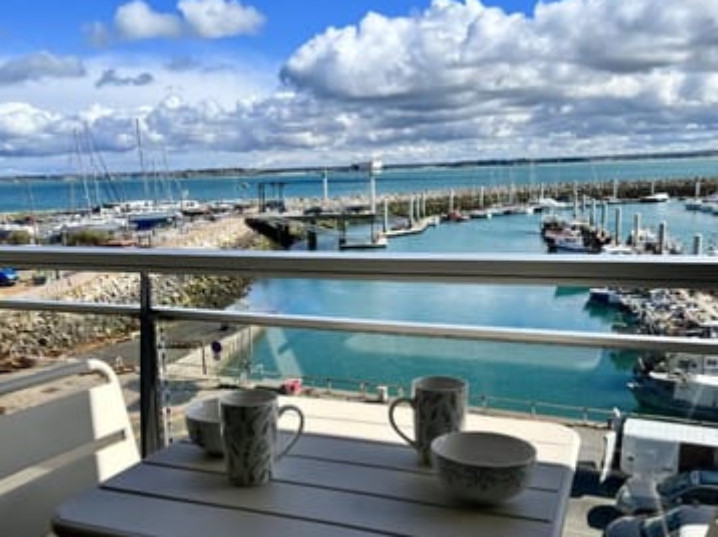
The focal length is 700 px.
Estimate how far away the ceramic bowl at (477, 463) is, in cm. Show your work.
Endpoints: (431, 460), (537, 460)
Physical span: about 16.1 cm
Span in pixels = 537 - 431 = 106 px
Distance from the camera = focal length * physical span / span in pixels = 700 * 16.1 / 106 = 106.3 cm
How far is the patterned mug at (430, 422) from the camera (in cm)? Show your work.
Endpoints: (402, 439), (465, 382)
Physical span: about 15.4 cm
Span in pixels = sqrt((465 - 402)^2 + (439 - 382)^2) = 85 px
Distance from the camera = focal length * physical span / span in pixels = 700 * 15.4 / 85 = 126.8 cm
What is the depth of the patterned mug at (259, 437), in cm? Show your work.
Endpoints: (259, 387), (259, 486)
Physical span: about 16.2 cm
Span in pixels = 486 - 387 = 99 px
Distance from the camera = focal length * physical span / span in pixels = 700 * 16.2 / 99 = 114.5 cm
